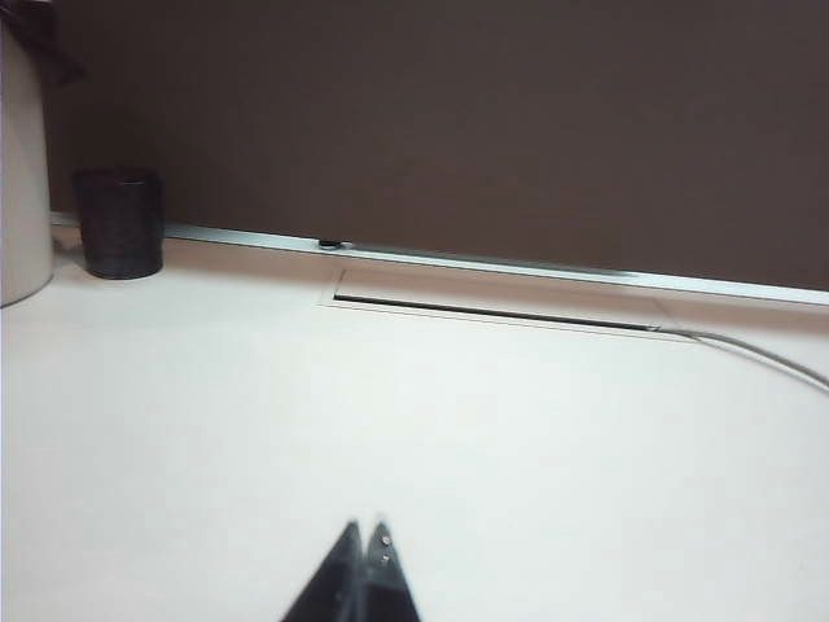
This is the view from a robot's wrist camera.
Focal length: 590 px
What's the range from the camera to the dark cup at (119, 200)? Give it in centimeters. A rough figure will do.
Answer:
Around 58 cm.
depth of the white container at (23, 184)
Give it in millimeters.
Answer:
Around 506 mm.
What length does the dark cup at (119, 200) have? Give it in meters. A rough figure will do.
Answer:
Around 0.11 m.
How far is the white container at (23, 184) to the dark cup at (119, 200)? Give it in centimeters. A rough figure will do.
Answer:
Around 9 cm.
